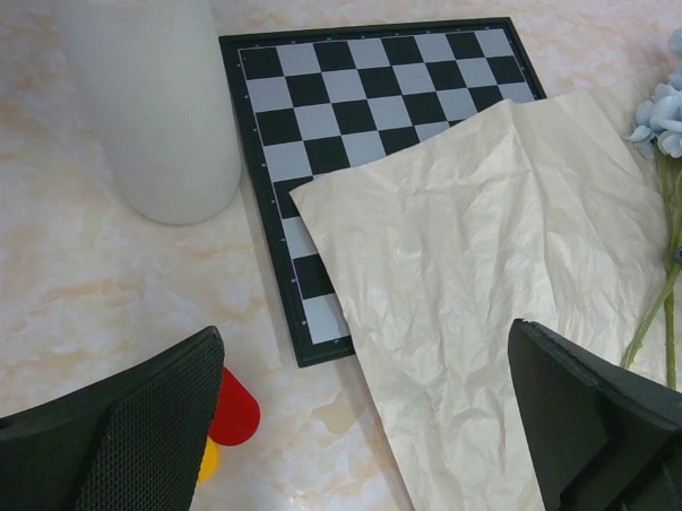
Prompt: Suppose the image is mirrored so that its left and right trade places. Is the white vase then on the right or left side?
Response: right

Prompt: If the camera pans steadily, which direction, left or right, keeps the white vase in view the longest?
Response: left

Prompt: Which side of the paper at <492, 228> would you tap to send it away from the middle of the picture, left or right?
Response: left

